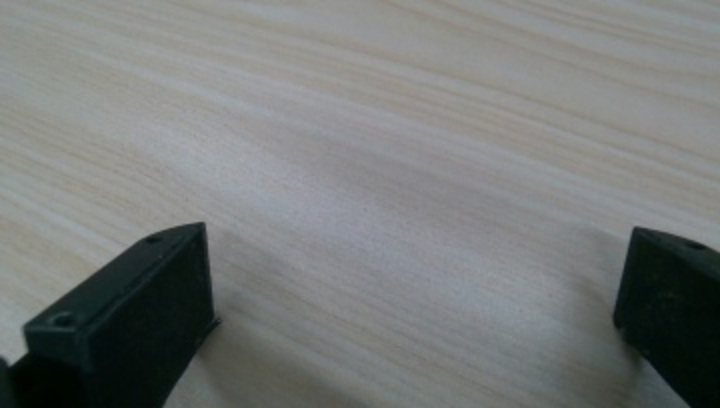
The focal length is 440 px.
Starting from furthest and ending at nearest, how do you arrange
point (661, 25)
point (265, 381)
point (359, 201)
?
point (661, 25) > point (359, 201) > point (265, 381)

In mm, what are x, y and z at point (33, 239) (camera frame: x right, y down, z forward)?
(-82, 9, 110)

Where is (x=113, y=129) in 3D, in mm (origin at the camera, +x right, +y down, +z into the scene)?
(-70, -21, 125)

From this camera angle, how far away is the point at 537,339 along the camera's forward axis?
0.097 metres

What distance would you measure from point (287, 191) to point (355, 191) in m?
0.018

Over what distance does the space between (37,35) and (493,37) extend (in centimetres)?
14.9

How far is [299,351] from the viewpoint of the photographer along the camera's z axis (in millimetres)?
96

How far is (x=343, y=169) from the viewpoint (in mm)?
118

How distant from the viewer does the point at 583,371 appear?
0.306 ft

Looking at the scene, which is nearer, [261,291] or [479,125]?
[261,291]

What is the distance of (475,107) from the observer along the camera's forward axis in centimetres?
12.7

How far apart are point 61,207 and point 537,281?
0.122 meters

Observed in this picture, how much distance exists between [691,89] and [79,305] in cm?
16.3

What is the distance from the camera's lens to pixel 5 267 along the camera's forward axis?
106 millimetres

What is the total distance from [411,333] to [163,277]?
54 millimetres

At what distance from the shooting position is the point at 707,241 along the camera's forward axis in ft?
0.351

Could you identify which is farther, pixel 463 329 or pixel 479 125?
pixel 479 125

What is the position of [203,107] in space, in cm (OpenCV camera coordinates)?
(-4.6, -2.8, 12.9)

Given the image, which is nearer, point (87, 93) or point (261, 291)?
point (261, 291)

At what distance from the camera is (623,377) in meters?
0.092

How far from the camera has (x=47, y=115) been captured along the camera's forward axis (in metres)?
0.128

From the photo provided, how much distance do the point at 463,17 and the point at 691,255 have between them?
106 mm

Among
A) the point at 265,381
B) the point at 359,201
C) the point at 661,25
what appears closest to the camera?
the point at 265,381
